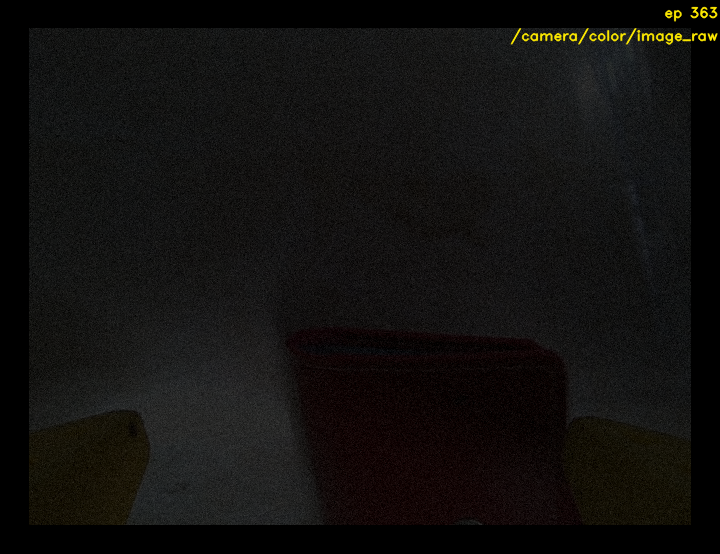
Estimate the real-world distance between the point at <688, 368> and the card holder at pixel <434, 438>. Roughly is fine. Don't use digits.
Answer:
twenty-five centimetres
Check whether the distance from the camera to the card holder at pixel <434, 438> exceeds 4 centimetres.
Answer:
yes
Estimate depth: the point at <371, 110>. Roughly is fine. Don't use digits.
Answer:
thirteen centimetres
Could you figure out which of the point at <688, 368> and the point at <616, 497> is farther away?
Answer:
the point at <688, 368>
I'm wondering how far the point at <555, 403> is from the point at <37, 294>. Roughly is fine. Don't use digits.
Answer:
twelve centimetres
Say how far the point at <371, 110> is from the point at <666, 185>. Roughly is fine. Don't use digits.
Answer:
seventeen centimetres
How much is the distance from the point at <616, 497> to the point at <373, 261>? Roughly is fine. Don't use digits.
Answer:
nine centimetres
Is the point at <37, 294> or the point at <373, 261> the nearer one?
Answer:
the point at <37, 294>
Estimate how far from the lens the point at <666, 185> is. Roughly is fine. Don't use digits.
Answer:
twenty-one centimetres
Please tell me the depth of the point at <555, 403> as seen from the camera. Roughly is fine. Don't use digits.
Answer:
nine centimetres
